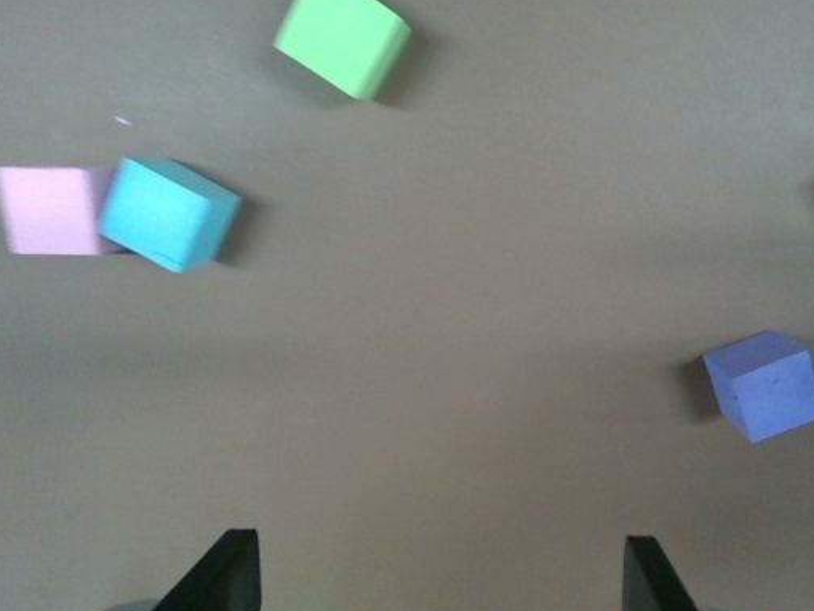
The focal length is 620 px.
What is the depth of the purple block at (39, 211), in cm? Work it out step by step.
Actual size ≈ 6.7 cm
Endpoints: (0, 211), (99, 211)
Size in pixels = 99 - 0 = 99 px
Depth = focal length × actual size / size in pixels = 620 × 6.7 / 99 = 42.0 cm
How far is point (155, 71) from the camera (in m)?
0.457
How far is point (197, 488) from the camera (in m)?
0.556
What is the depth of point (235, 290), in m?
0.505
